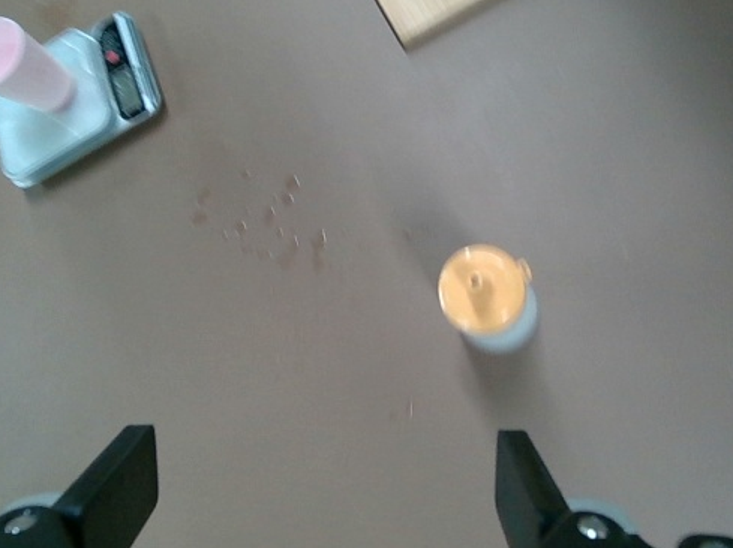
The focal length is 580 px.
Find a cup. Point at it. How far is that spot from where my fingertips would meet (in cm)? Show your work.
Where the fingertips would meet: at (331, 441), depth ~ 16.4 cm
Cup: at (0, 62), depth ~ 56.7 cm
Ahead = object depth - fingertip depth = 56.7 - 16.4 = 40.3 cm
Right of the fingertips ~ -35.3 cm
Down from the fingertips ~ -22.6 cm
Straight-line distance = sqrt(ahead**2 + right**2 + down**2) = sqrt(40.3**2 + (-35.3)**2 + (-22.6)**2) = 58.1 cm
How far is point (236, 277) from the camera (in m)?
0.581
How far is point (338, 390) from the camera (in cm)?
52.8
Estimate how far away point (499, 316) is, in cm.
34.9
